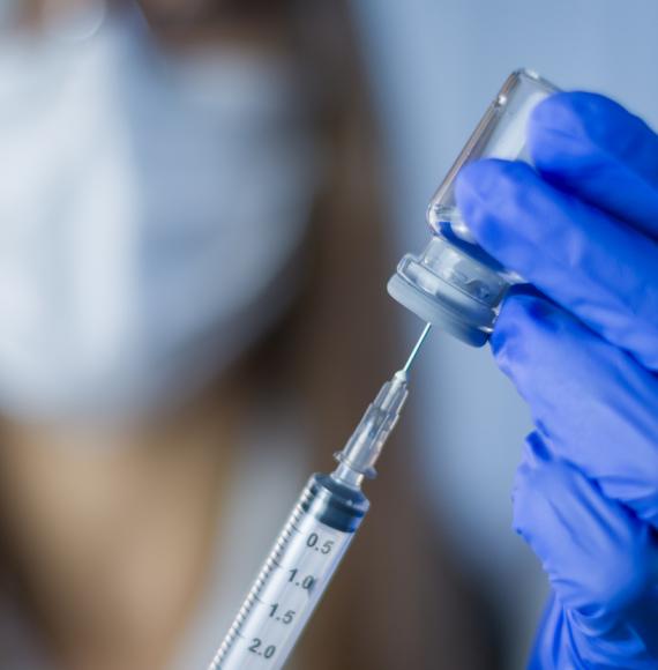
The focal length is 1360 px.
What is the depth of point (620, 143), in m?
0.217
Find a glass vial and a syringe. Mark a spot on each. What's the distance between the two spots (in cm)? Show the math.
Glass vial: at (453, 247), depth ≈ 22.7 cm
Syringe: at (313, 542), depth ≈ 23.2 cm
Gap across the image ≈ 5.5 cm
Depth gap = 23.2 - 22.7 = 0.5 cm
Straight-line distance = √(gap across the image² + depth gap²) = √(5.5² + 0.5²) = 5.5 cm
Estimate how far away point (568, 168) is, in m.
0.215
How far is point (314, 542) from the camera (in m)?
0.232
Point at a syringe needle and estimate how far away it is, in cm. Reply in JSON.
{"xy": [417, 348], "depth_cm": 22.6}
